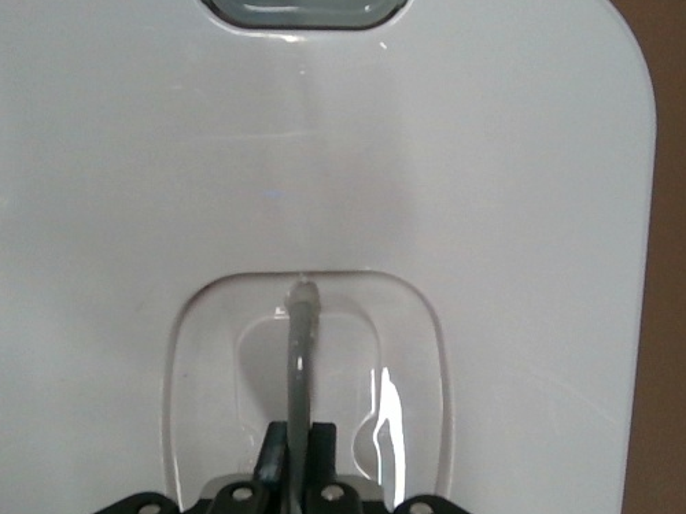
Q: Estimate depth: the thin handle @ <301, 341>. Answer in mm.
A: 161
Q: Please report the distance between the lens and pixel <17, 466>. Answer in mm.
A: 168
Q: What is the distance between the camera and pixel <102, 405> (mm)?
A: 168
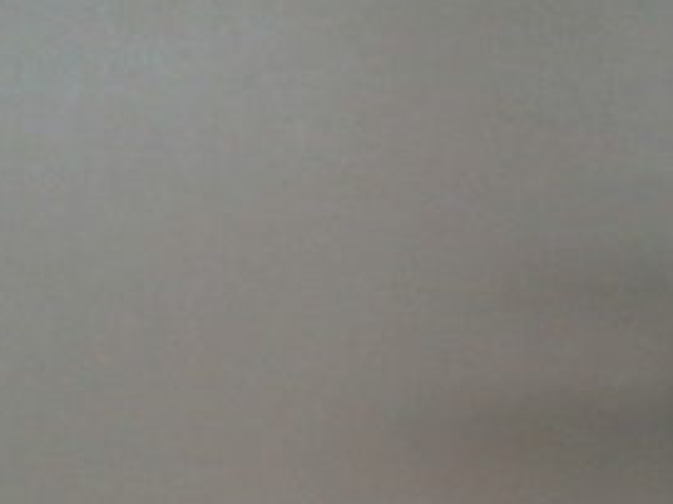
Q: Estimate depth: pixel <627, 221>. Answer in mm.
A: 611
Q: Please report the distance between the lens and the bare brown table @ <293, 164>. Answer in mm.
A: 616
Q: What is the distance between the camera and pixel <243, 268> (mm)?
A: 625
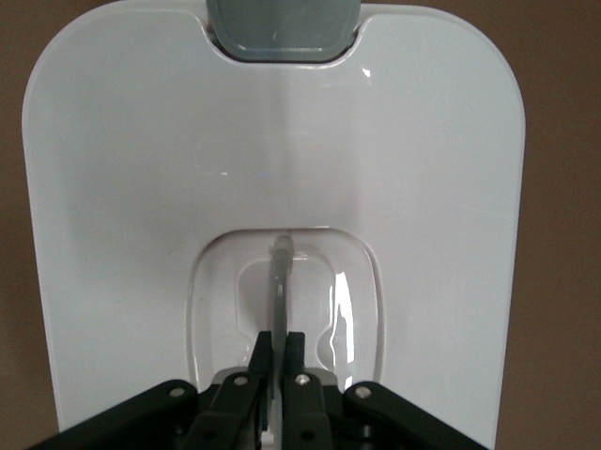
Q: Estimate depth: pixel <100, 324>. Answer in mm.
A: 176
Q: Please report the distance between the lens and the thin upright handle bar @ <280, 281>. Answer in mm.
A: 169
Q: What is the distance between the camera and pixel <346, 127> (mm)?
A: 172
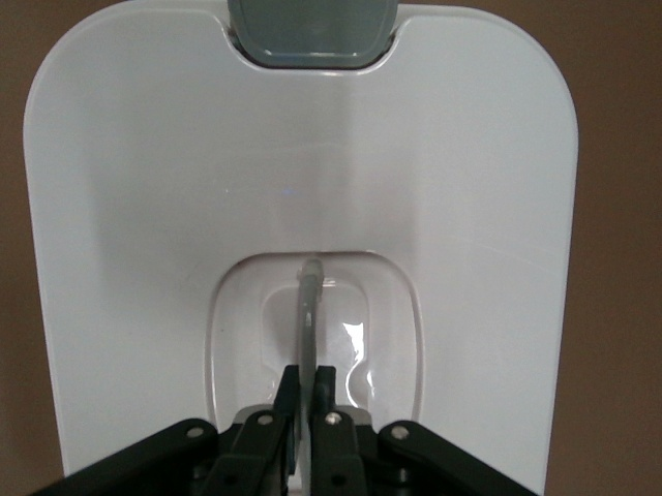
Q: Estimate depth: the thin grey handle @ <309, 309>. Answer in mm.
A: 159
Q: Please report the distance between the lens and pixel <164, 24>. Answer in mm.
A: 147
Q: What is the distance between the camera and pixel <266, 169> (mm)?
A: 159
